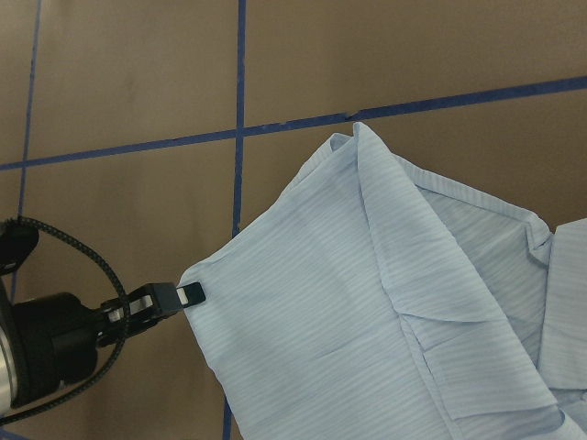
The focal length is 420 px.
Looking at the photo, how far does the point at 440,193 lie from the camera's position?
1.193ft

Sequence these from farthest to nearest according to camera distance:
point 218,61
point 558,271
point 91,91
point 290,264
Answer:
point 91,91 > point 218,61 > point 290,264 > point 558,271

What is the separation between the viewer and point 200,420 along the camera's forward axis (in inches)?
17.69

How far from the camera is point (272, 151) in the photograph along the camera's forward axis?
1.462 feet

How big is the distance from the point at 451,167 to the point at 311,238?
14.2 cm

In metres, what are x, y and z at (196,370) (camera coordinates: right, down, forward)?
(-0.106, 0.164, 0.458)

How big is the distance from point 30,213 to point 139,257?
0.232 meters

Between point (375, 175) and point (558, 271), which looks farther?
point (375, 175)

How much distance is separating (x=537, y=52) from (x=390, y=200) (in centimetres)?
16.7

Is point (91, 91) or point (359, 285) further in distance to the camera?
point (91, 91)

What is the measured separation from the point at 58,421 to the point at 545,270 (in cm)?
59.0

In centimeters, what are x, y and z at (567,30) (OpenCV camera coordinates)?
(21.6, -14.9, 33.5)

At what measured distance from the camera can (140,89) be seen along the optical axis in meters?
0.543

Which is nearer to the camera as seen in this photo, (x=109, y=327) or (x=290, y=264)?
(x=109, y=327)

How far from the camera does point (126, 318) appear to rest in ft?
1.147

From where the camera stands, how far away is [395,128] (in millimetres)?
390

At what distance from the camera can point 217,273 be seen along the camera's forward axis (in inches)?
17.93

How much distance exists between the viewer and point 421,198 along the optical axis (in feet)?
1.178

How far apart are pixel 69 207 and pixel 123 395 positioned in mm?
261

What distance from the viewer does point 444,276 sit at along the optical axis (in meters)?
0.351

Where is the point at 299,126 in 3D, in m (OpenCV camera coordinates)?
(0.005, -0.094, 0.436)

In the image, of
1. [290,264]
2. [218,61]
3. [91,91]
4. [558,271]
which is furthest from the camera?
[91,91]

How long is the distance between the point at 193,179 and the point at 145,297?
16.8cm
